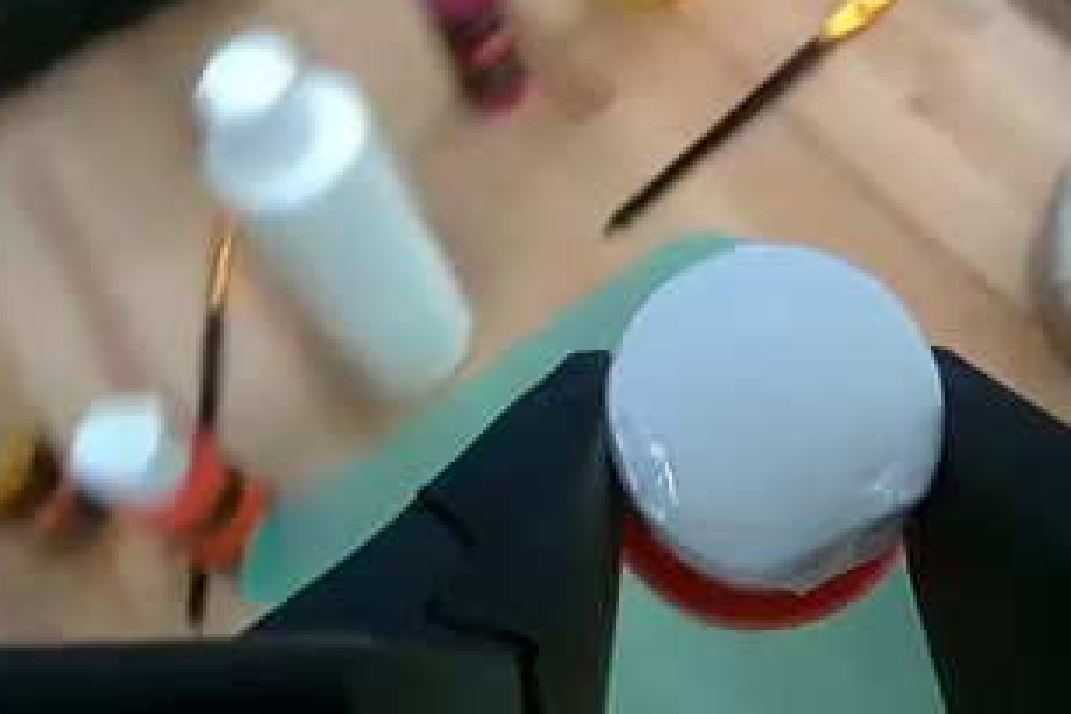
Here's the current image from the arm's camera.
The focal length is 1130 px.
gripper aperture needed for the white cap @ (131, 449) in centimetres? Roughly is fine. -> 3 centimeters.
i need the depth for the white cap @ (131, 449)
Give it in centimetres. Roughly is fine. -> 32 centimeters.
